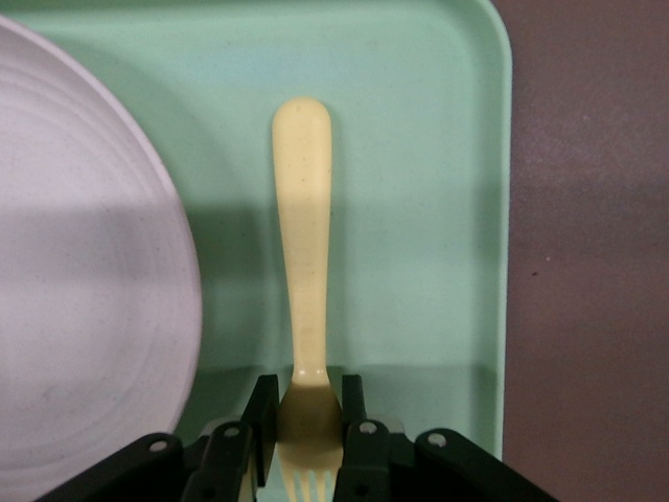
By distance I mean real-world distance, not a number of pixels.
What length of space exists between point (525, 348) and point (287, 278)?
0.324 feet

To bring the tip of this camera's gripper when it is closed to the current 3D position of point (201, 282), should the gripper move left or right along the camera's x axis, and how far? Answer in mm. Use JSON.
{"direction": "left", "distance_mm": 43}

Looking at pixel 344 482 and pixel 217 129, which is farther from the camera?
pixel 217 129

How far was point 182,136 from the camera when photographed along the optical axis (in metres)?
0.151

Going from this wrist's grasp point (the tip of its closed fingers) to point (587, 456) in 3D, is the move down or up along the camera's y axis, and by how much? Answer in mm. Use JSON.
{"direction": "down", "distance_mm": 25}

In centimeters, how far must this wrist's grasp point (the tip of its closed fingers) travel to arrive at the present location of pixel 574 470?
11.4

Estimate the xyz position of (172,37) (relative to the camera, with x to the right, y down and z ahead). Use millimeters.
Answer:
(-60, -79, 147)

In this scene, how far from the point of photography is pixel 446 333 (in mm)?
158

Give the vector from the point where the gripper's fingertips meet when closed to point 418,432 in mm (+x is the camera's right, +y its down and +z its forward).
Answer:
(44, 14, 1)

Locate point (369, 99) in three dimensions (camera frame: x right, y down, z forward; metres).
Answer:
(0.012, -0.056, 0.148)

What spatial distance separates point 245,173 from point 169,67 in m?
0.047

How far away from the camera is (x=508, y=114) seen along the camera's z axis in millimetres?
140

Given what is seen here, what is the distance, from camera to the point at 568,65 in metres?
0.148

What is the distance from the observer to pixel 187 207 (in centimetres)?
15.5

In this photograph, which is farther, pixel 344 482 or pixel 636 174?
pixel 636 174

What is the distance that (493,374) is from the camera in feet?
0.508

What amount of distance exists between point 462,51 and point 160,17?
0.362 feet

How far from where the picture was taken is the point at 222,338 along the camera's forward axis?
0.162 meters

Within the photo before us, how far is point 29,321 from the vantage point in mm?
159

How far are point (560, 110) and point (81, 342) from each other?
0.678 ft

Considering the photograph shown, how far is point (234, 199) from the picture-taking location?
6.06 inches

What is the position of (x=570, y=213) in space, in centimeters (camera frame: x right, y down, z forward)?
(9.0, -1.5, 15.5)

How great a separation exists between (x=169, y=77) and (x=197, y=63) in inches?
0.45

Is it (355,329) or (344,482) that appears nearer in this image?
(344,482)

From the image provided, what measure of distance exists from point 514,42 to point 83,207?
174 mm
